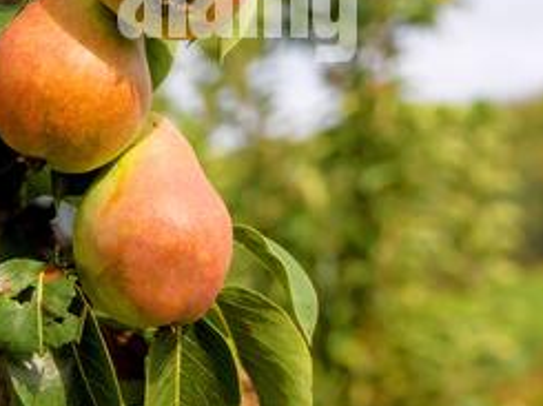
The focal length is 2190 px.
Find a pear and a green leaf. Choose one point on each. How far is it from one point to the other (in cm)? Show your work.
Pear: pixel (154, 234), depth ≈ 86.7 cm
Green leaf: pixel (271, 364), depth ≈ 95.2 cm
Gap across the image ≈ 8.0 cm
Depth gap = 95.2 - 86.7 = 8.5 cm
Straight-line distance = sqrt(gap across the image^2 + depth gap^2) = sqrt(8.0^2 + 8.5^2) = 11.7 cm
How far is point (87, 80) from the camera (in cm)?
86.5
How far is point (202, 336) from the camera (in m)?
0.916
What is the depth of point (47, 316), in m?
0.871
